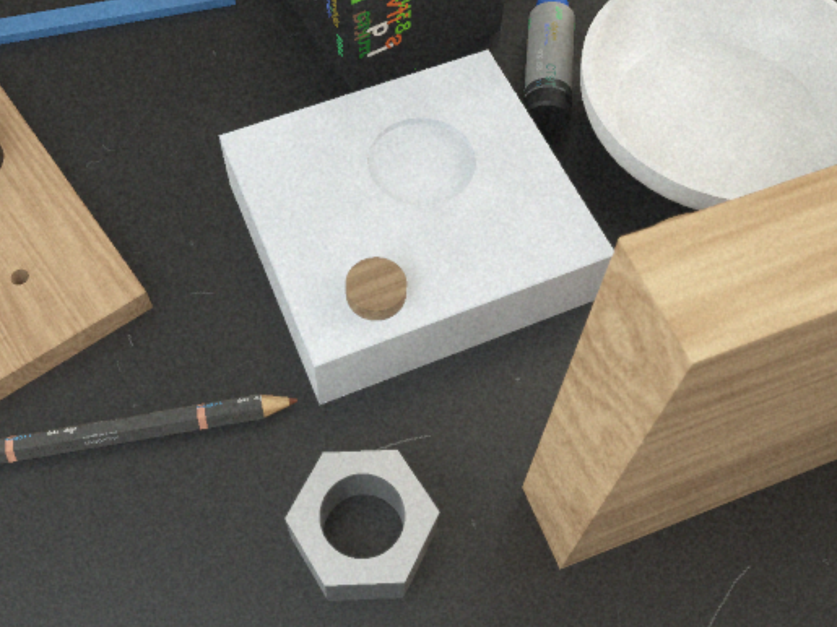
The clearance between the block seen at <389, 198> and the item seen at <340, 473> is 2.4 centimeters.
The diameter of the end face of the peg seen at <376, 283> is 1.9 centimeters.
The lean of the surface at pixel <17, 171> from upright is 90°.
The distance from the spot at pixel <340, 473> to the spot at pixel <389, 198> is 9.2 centimeters.
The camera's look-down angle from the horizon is 62°.
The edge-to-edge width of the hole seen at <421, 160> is 3.7 centimeters.
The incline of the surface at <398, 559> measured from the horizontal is 0°.
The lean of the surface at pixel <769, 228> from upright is 90°.
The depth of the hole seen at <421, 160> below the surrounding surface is 0.3 centimeters.
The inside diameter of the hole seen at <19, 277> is 0.6 centimeters.
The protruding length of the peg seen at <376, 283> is 0.7 centimeters.
